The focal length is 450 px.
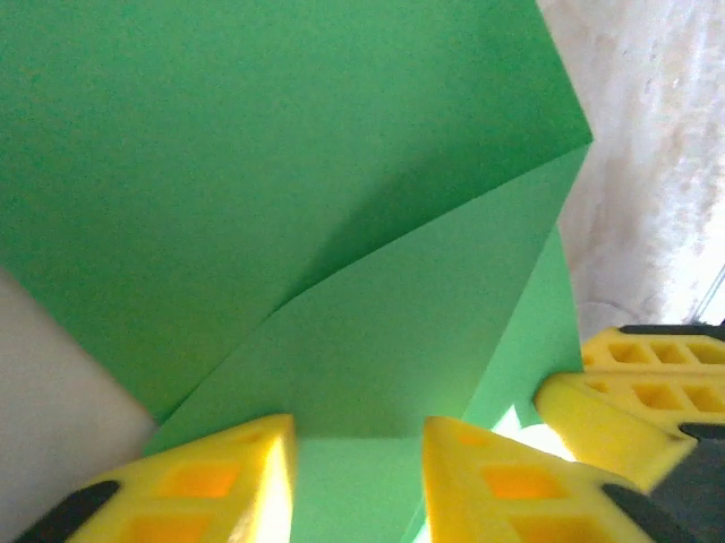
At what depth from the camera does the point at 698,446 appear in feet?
0.37

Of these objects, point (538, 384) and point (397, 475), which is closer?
point (397, 475)

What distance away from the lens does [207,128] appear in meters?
0.07

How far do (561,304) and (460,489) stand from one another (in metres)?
0.08

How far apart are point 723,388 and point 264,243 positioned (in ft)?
0.44

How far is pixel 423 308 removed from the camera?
9.7 cm

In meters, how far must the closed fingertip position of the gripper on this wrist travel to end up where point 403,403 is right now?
0.01

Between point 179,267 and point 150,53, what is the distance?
0.102 ft

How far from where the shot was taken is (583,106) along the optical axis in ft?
0.51

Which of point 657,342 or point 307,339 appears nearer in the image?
point 307,339

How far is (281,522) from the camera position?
0.08 meters

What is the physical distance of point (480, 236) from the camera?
0.10 m

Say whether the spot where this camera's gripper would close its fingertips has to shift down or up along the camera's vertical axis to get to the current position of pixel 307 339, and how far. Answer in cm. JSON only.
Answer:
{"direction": "up", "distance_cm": 2.2}

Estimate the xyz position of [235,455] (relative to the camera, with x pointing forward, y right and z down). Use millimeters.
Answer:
(73, -20, 30)

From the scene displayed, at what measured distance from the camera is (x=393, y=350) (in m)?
0.10

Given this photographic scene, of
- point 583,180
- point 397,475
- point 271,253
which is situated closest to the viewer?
point 271,253

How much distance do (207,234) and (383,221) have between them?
0.127 feet

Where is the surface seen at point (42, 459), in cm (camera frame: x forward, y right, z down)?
(6.5, -4.6, 2.7)

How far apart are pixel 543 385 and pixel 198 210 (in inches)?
4.67

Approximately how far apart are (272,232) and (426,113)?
4.4 cm

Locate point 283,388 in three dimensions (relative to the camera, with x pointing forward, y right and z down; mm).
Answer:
(87, -14, 22)

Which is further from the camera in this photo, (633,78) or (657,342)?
(633,78)

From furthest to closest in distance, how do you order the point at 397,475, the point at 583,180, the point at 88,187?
the point at 583,180
the point at 397,475
the point at 88,187

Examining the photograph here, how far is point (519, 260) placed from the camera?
10.6 cm

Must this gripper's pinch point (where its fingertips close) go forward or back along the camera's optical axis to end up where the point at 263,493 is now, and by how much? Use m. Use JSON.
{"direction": "back", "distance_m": 0.026}

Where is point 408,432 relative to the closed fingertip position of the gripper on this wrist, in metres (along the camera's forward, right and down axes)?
(0.010, 0.012, 0.002)

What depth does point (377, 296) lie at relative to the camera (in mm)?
92
